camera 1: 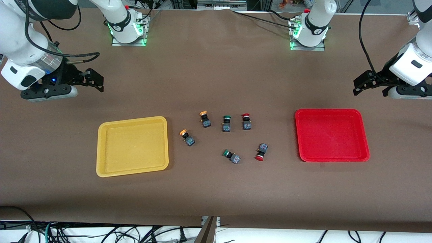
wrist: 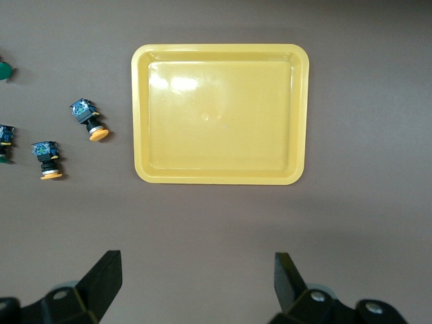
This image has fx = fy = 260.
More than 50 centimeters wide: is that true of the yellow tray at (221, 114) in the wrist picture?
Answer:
no
